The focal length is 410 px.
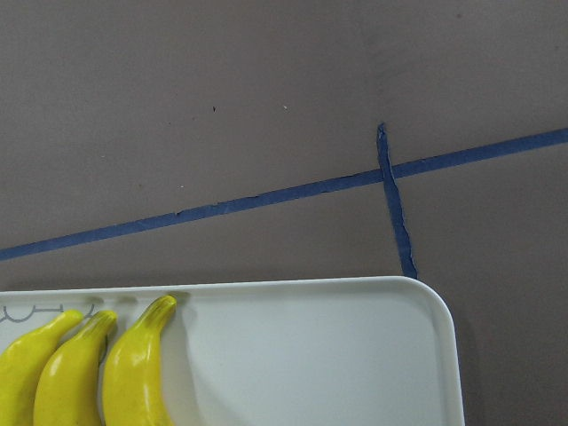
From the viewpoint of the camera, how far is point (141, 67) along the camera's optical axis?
0.367m

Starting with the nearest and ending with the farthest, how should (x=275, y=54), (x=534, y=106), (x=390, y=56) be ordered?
(x=534, y=106) → (x=390, y=56) → (x=275, y=54)

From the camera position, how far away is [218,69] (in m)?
0.349

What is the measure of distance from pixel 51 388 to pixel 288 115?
0.858 feet

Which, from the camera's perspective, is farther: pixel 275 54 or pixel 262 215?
pixel 275 54

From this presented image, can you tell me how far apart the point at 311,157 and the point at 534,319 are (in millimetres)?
185

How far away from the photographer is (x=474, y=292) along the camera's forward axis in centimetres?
27.1

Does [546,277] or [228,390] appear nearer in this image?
[546,277]

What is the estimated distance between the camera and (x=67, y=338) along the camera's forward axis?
315mm

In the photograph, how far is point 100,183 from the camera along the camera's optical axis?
35.2 cm

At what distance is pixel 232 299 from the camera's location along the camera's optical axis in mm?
304

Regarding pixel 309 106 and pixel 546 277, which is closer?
pixel 546 277

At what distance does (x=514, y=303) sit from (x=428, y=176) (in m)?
0.100

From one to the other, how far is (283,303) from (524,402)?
0.534 feet

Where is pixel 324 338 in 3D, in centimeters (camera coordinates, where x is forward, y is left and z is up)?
(28.4, -2.7, -8.5)

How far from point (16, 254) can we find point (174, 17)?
0.250m

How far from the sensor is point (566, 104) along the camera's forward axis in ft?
0.931

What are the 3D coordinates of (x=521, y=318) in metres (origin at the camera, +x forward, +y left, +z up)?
(0.262, -0.151, -0.065)

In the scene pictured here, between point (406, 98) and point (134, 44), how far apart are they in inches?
9.66

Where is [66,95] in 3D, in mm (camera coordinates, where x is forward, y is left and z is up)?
(379, 201, 110)

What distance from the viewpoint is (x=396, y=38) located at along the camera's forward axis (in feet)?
1.053

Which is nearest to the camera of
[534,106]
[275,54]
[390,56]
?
[534,106]

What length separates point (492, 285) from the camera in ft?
0.885
